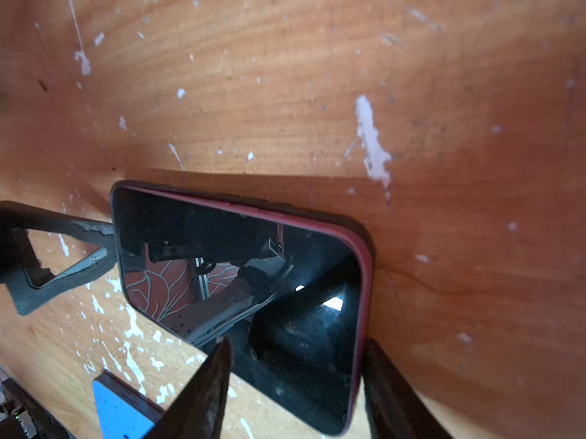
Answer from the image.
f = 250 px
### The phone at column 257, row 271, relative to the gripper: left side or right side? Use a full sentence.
From the hand's current position, the phone at column 257, row 271 is to the left.

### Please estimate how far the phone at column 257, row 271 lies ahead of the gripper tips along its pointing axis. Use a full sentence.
Along the tool axis, the phone at column 257, row 271 sits beyond the tool tip by 15 millimeters.

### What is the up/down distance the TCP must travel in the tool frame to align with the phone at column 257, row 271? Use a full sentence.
For the arm to point straight at the phone at column 257, row 271, its up/down shift in the gripper's own frame is 24 millimeters up.

